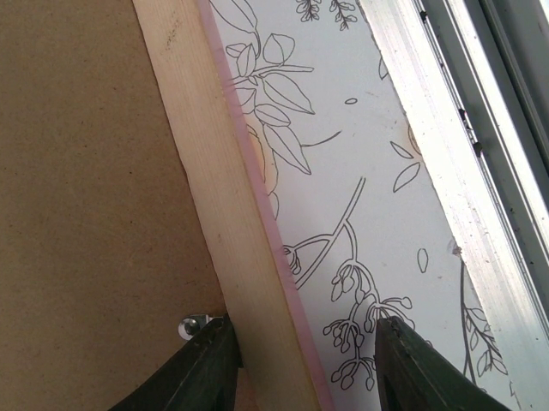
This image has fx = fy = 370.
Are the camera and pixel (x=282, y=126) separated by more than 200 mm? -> No.
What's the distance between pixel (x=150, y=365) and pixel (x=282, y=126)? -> 78 mm.
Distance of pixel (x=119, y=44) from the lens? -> 111 mm.
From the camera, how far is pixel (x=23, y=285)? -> 111 mm.
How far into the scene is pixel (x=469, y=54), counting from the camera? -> 116 mm.
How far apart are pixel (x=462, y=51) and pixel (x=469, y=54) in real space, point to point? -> 2 mm.
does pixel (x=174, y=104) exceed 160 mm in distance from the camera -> No.
